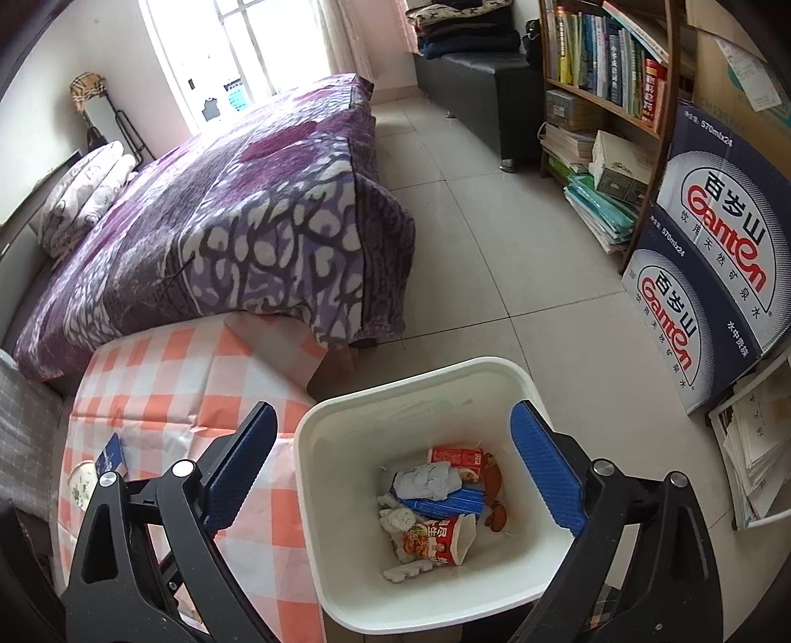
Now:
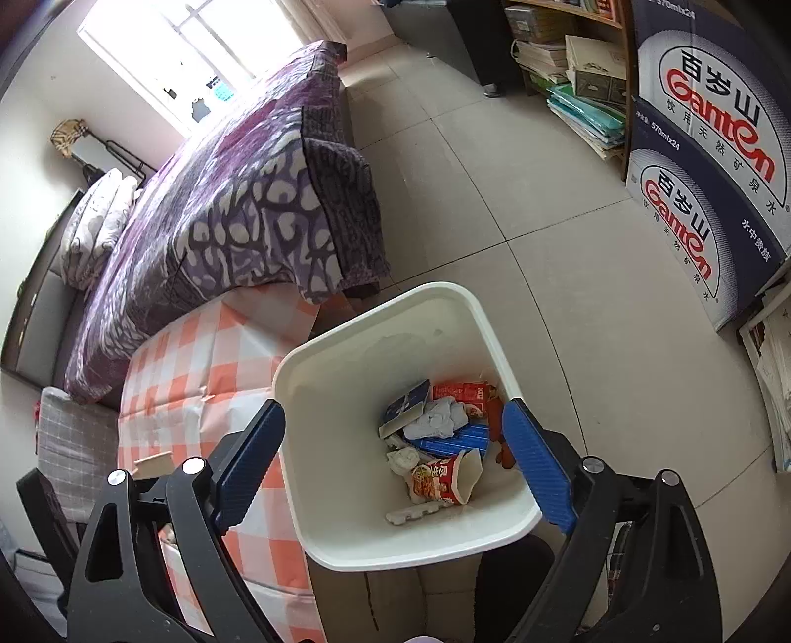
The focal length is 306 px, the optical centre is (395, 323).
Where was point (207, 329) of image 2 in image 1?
[203, 350]
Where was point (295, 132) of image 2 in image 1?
[346, 164]
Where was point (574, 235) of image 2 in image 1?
[571, 320]
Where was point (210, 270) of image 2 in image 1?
[217, 284]
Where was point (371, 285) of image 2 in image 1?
[377, 339]
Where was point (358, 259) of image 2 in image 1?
[381, 312]
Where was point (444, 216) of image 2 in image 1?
[450, 282]
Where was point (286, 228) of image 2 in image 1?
[323, 264]
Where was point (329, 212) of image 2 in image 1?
[367, 257]
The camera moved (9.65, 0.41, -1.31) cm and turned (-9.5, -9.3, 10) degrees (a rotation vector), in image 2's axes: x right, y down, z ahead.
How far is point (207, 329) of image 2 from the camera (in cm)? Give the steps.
Same point in image 1: (203, 350)
Lens distortion: too large to triangulate
Estimated depth ~ 41.4 cm
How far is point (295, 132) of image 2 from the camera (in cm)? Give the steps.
Same point in image 1: (346, 164)
Lens distortion: too large to triangulate
Estimated depth ~ 37.9 cm
